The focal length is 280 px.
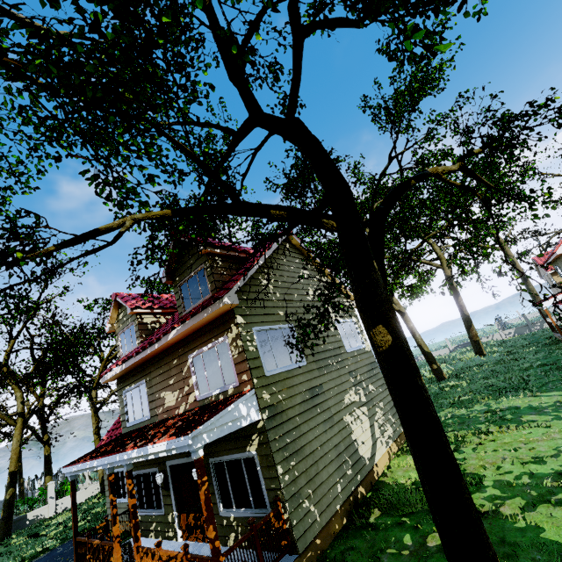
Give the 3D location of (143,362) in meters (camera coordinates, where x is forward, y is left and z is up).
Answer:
(10.66, 5.22, -3.08)

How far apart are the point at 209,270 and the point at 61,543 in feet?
54.6

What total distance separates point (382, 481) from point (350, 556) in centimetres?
341

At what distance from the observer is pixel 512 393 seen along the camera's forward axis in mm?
12859

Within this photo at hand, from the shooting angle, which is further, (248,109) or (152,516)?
(152,516)

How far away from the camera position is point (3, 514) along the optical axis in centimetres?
1803

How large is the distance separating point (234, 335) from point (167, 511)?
6.60 m

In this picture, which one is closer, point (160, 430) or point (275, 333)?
point (160, 430)

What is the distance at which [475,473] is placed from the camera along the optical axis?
25.0 feet

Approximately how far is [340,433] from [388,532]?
2692mm

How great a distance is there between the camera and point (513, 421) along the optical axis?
9.81 meters

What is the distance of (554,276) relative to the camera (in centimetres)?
4212

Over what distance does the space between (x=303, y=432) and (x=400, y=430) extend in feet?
21.4

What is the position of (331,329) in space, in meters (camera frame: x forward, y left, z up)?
(11.44, -2.06, -1.98)

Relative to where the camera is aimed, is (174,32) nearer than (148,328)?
Yes

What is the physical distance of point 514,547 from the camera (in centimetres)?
492

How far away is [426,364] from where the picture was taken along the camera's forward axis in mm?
31766

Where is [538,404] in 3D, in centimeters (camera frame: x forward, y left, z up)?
(1097, -1006, -482)

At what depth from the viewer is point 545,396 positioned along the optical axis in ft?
37.9

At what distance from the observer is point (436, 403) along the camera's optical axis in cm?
1617

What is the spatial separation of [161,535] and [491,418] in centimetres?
1280

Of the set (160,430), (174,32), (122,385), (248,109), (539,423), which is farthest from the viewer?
(122,385)

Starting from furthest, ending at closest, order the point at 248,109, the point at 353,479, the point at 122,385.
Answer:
the point at 122,385
the point at 353,479
the point at 248,109
